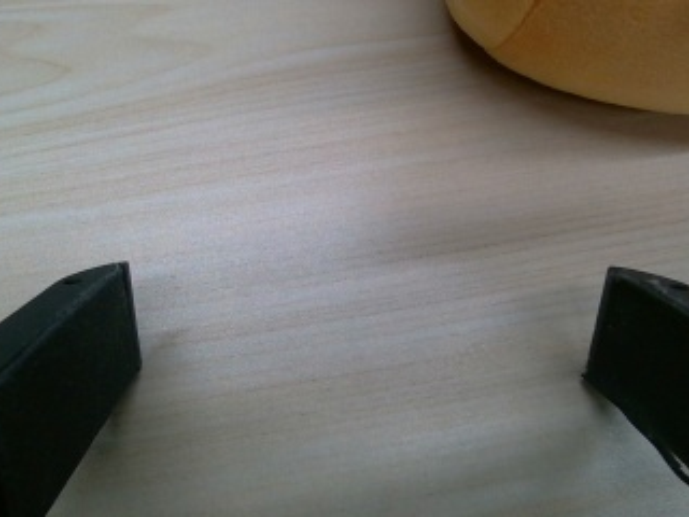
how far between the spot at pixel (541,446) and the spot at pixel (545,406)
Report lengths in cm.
0.8cm.
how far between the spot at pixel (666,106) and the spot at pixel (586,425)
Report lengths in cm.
8.7cm.
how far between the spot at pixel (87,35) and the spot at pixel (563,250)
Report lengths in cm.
15.2cm.
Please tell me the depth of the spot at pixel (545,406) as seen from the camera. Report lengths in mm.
100mm.
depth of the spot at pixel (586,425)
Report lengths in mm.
99mm.
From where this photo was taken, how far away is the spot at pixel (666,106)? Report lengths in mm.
127mm.
